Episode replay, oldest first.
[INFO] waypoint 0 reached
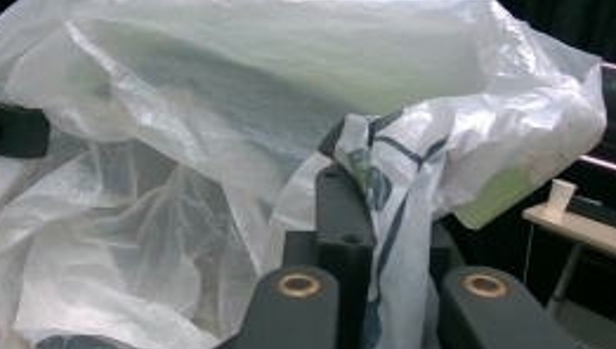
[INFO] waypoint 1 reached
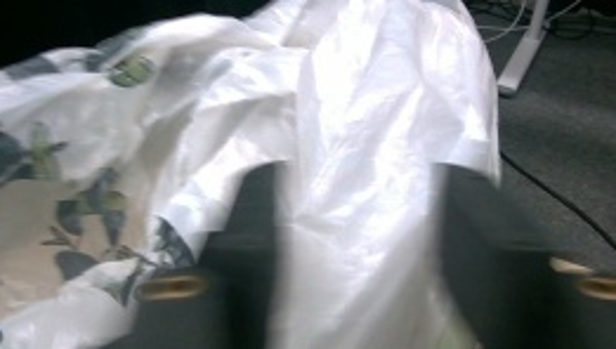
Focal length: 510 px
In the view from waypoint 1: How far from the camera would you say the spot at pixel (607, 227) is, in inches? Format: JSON {"answer_in": 50.5}
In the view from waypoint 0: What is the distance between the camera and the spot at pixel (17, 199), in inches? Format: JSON {"answer_in": 9.0}
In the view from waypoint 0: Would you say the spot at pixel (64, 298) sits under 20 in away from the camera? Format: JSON {"answer": true}
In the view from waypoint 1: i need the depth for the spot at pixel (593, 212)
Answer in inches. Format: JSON {"answer_in": 51.8}
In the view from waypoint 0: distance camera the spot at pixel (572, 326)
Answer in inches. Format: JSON {"answer_in": 74.7}
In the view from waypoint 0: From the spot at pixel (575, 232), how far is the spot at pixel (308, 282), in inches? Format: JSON {"answer_in": 64.5}
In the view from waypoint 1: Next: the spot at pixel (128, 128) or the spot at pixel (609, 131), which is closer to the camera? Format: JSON {"answer": "spot at pixel (128, 128)"}
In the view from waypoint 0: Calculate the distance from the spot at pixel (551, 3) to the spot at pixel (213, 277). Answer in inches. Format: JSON {"answer_in": 86.5}
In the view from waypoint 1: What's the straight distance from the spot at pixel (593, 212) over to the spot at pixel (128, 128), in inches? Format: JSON {"answer_in": 54.3}
